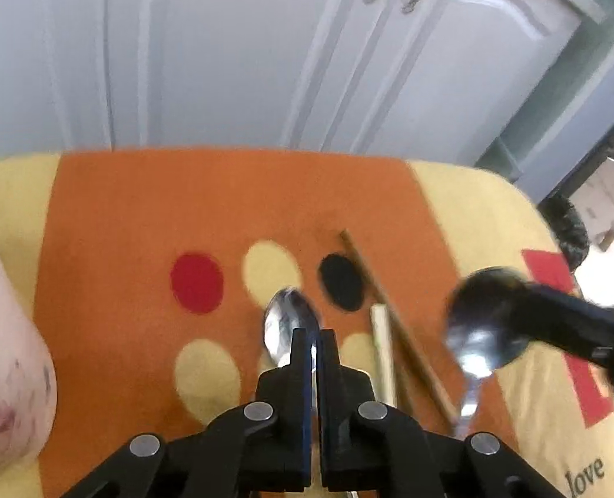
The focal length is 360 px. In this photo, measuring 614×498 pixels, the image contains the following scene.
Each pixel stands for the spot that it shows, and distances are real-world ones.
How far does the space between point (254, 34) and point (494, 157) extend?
0.728 metres

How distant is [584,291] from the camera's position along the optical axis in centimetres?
115.3

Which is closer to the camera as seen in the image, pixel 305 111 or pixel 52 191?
pixel 52 191

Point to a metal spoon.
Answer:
(287, 326)

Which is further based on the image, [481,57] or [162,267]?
[481,57]

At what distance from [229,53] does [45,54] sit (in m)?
0.330

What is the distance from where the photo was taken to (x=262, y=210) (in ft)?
0.722

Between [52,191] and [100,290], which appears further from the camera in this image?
[52,191]

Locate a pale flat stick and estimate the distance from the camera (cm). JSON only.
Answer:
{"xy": [383, 358], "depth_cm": 18.4}

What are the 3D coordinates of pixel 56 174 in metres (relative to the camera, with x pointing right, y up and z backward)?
(-0.163, 0.049, -0.191)

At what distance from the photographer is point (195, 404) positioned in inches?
5.89

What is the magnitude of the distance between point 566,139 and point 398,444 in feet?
2.897

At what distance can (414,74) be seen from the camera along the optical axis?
0.638 m

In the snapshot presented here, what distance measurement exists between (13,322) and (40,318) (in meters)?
0.068

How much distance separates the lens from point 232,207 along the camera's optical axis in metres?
0.215

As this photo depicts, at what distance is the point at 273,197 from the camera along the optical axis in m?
0.228

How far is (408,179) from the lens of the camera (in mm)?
276

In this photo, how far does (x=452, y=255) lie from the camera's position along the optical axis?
245 mm

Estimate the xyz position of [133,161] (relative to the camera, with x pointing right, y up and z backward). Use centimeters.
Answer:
(-11.3, 5.8, -21.3)
